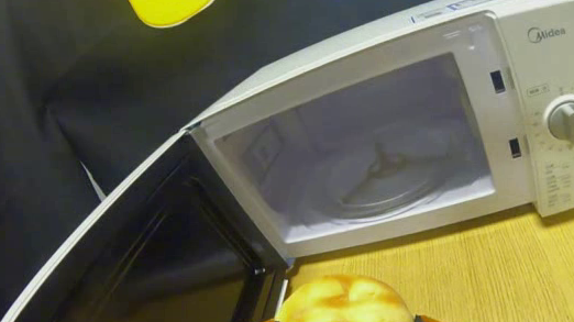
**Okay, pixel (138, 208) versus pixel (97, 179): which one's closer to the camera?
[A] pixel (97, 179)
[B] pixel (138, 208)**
[B] pixel (138, 208)

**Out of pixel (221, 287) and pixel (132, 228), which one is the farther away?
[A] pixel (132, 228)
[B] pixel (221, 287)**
[B] pixel (221, 287)

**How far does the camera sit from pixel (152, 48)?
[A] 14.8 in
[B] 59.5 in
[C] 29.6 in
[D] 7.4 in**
[C] 29.6 in

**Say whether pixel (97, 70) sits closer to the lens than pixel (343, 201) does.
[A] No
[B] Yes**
[A] No

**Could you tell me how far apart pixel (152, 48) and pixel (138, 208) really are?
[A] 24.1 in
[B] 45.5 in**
[A] 24.1 in

